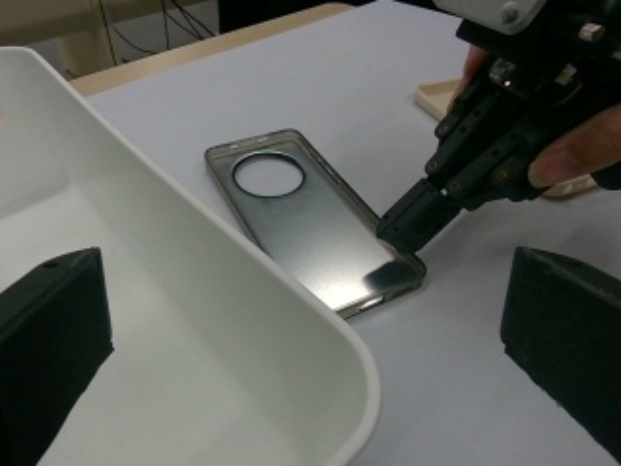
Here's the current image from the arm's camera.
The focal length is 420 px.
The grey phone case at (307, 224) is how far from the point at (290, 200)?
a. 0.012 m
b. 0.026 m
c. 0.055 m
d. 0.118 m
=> b. 0.026 m
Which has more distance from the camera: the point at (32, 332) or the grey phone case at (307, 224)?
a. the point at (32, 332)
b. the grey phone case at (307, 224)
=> b. the grey phone case at (307, 224)
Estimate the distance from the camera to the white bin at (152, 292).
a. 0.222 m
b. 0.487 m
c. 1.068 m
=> a. 0.222 m
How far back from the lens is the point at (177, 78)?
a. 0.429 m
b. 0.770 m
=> a. 0.429 m
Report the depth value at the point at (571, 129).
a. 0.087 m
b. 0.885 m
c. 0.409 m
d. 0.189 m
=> d. 0.189 m
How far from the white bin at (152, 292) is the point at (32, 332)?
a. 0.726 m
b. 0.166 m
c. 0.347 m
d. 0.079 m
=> b. 0.166 m
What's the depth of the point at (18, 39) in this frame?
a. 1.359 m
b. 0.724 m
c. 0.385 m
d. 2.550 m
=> a. 1.359 m
